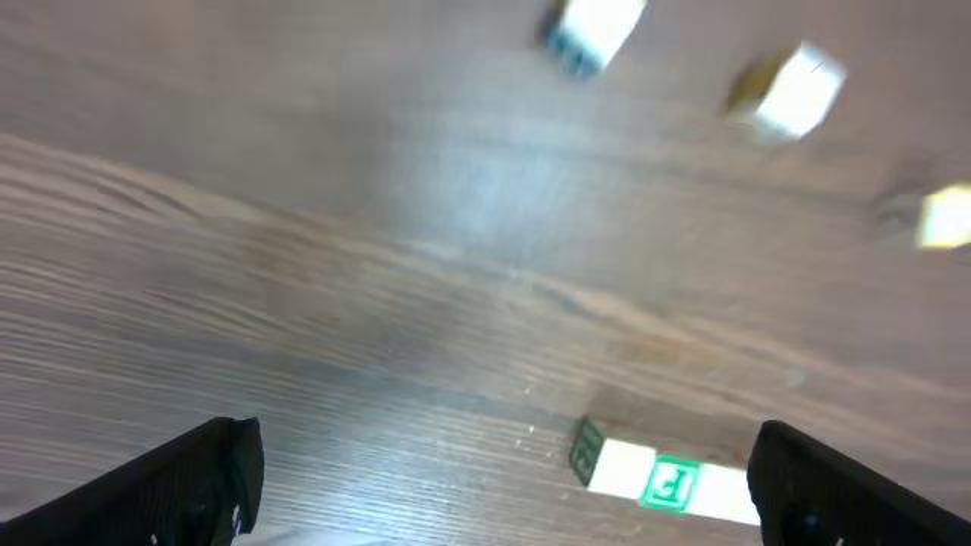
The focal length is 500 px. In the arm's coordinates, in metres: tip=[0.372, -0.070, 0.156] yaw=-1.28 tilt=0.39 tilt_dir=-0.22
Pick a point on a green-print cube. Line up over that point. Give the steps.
Green-print cube: at (675, 472)
Spot straight below the gripper: (422, 302)
Offset right in the image ≈ 0.132 m
Offset up in the image ≈ -0.090 m
Image right, in the arm's axes = (cos(yaw), sin(yaw)) = (cos(-1.28), sin(-1.28)) = (0.287, -0.958)
Image up, in the arm's axes = (-sin(yaw), cos(yaw)) = (0.958, 0.287)
Move = offset right * image right + offset up * image up = 0.132 * (0.287, -0.958) + (-0.090) * (0.958, 0.287) = (-0.048, -0.152) m
Goal = tip + move = (0.372, -0.070) + (-0.048, -0.152) = (0.324, -0.222) m
Length of the move = sqrt((-0.048)^2 + (-0.152)^2) = 0.159 m
Already lined up (within 0.02 m)? 0.159 >= 0.02, so no
